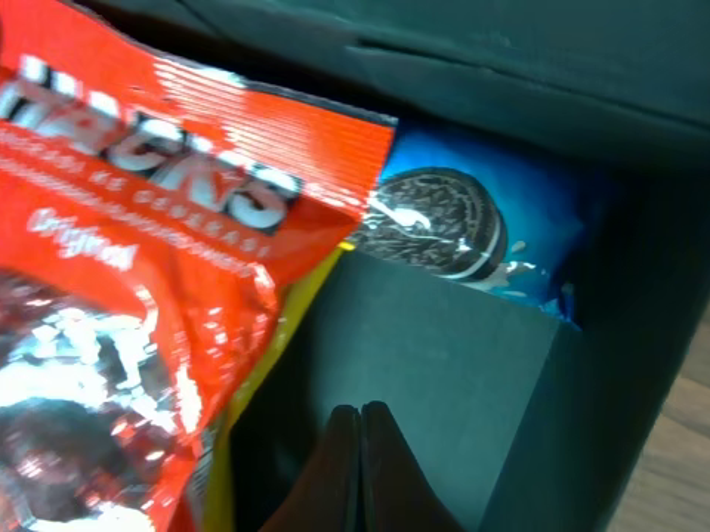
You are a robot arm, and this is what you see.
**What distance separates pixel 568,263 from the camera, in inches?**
It's about 5.1 in away.

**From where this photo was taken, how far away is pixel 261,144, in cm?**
Somewhere near 12.7 cm.

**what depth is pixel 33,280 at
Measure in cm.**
About 12.6 cm from the camera.

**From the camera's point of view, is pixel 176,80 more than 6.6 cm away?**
Yep.

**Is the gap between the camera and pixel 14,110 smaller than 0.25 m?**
Yep.

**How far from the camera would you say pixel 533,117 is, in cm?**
Somewhere near 10.6 cm.

